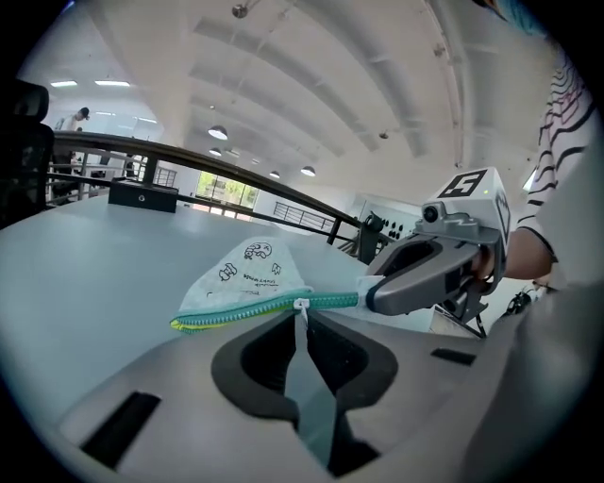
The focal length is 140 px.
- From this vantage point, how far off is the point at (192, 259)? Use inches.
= 9.2
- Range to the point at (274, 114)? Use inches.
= 138.4
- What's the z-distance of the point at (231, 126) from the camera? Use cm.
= 411.0
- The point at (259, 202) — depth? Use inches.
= 255.0
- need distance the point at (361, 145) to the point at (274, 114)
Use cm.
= 302.0
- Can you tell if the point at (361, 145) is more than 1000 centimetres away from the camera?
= no
